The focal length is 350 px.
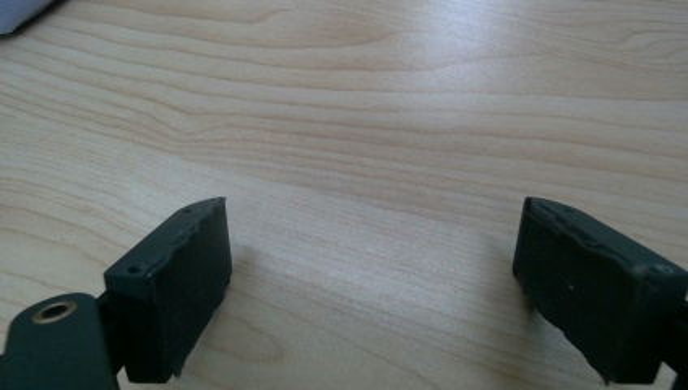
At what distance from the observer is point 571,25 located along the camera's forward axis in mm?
154

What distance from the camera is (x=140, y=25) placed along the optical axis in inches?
6.04

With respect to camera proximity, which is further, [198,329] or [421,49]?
[421,49]

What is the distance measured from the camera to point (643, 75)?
13.8 centimetres

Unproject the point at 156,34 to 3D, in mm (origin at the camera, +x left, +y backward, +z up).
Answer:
(80, -150, 69)

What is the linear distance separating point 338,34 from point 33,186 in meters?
0.124

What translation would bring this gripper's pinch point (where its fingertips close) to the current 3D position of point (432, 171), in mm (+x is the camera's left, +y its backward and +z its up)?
(-21, -4, 16)

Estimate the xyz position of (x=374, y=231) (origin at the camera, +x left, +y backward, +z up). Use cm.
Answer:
(-1.0, -10.7, -1.1)

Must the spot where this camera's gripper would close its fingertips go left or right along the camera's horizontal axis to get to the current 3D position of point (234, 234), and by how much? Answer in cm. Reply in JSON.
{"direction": "left", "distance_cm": 4.1}

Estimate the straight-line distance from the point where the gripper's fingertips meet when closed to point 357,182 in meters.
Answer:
0.013

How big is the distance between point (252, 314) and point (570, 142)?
0.119 meters

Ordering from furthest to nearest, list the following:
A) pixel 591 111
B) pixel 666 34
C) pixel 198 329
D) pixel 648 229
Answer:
pixel 666 34 > pixel 591 111 > pixel 648 229 > pixel 198 329

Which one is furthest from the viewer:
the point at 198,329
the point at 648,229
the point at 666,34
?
the point at 666,34

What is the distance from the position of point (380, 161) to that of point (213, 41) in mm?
91

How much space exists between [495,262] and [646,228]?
0.050m

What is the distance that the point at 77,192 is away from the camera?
113 mm

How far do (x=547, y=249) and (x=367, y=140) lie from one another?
0.066 m

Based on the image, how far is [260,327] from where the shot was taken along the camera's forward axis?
3.66 inches

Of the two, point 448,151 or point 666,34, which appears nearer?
point 448,151

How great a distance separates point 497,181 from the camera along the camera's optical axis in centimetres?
11.5

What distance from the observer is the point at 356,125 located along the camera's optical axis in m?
0.126

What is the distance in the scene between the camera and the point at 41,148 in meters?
0.121

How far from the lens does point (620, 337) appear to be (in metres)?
0.061

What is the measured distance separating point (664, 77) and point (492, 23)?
6.9 centimetres

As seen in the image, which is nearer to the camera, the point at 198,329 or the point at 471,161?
the point at 198,329

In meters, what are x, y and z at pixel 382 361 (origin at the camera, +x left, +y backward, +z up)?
(-0.010, -0.089, -0.042)

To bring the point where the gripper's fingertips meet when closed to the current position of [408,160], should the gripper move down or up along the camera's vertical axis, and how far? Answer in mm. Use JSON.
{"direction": "up", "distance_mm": 20}
